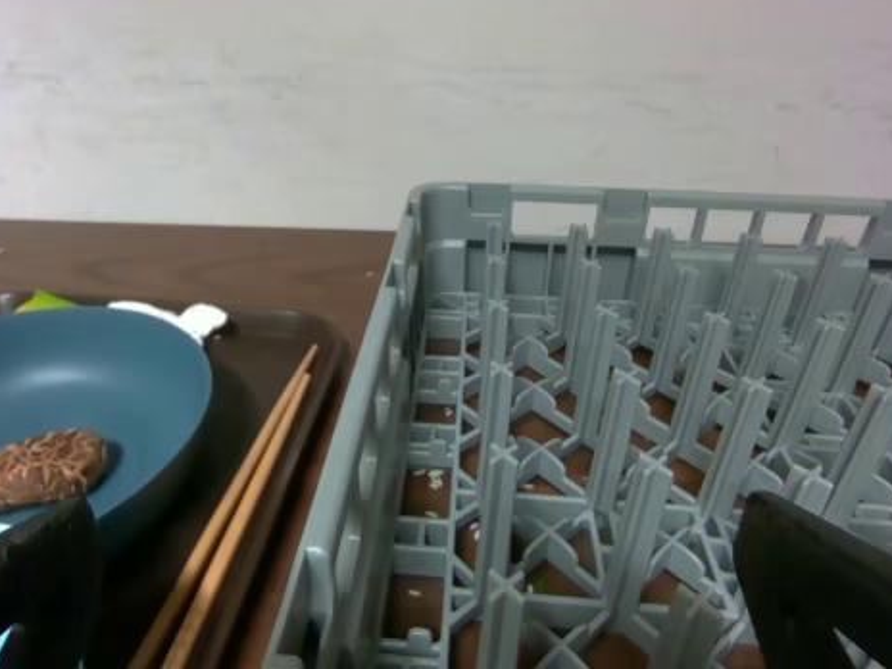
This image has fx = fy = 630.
how far forward must the claw go to be level with the black tray at x=256, y=352
=> Something like 30.8 centimetres.
Is the black tray at x=256, y=352 leftwards compared to the claw?
=> Yes.
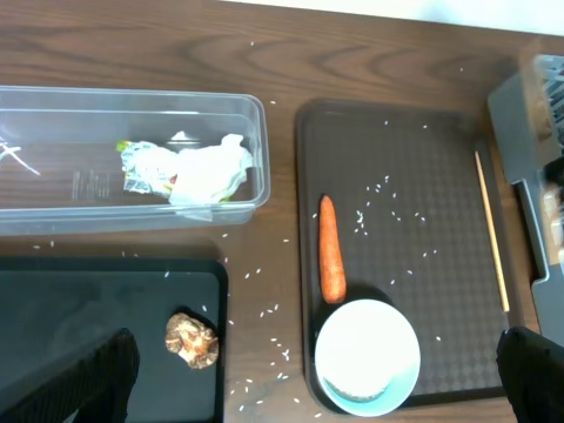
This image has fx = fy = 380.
how far forward must the claw go to be level with the carrot at x=331, y=262
=> Something like 31.7 centimetres.
Is the black tray at x=28, y=306 leftwards compared to the claw?
=> Yes.
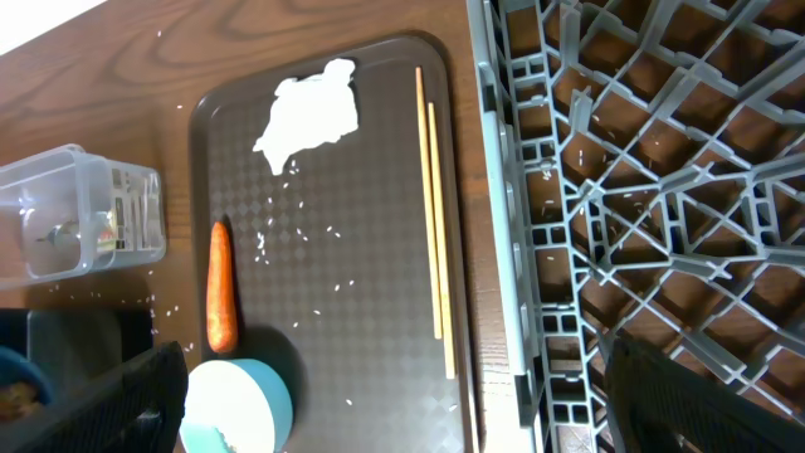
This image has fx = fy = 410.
how far forward must the claw go to be level with the carrot at x=222, y=315
=> Something like 27.0 centimetres.
Is the carrot at x=222, y=315 leftwards compared to the claw?
=> Yes.
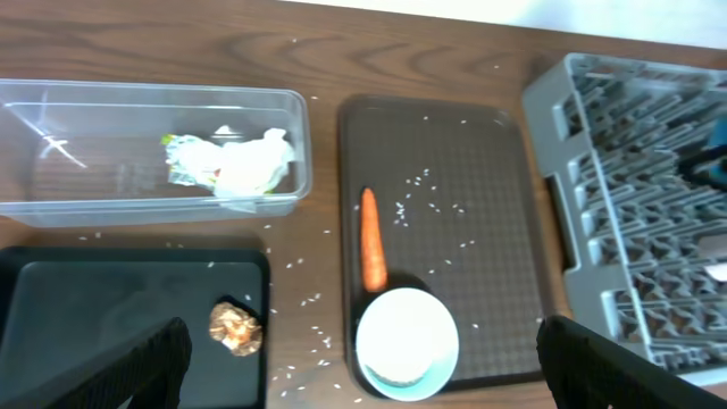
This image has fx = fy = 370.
how far forward must the claw go to be level with the bowl at x=407, y=336
=> Something like 26.0 centimetres.
Is the bowl at x=407, y=336 leftwards compared to the claw?
=> No.
